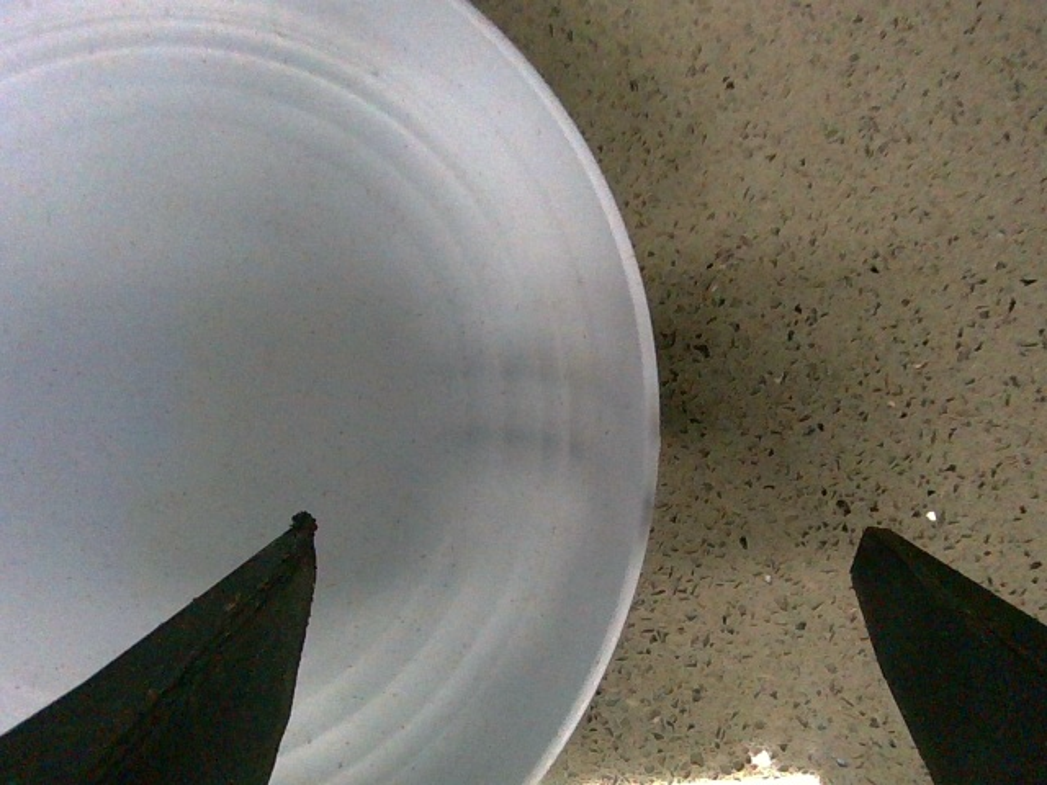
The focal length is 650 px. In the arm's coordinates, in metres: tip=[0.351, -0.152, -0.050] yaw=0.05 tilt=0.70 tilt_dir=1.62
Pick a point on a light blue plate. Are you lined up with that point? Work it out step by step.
Light blue plate: at (296, 278)
Spot straight below the gripper: (560, 537)
Offset right in the picture ≈ -0.060 m
Offset up in the picture ≈ 0.056 m
Picture right, in the arm's axes = (cos(yaw), sin(yaw)) = (cos(0.05), sin(0.05)) = (0.999, 0.050)
Picture up, in the arm's axes = (-sin(yaw), cos(yaw)) = (-0.050, 0.999)
Move = offset right · picture right + offset up · picture up = -0.060 · (0.999, 0.050) + 0.056 · (-0.050, 0.999) = (-0.063, 0.053) m
Target = tip + move = (0.351, -0.152) + (-0.063, 0.053) = (0.288, -0.099) m
Distance to move = √((-0.063)² + 0.053²) = 0.082 m
Lined up (within 0.02 m)? 0.082 ≥ 0.02, so no
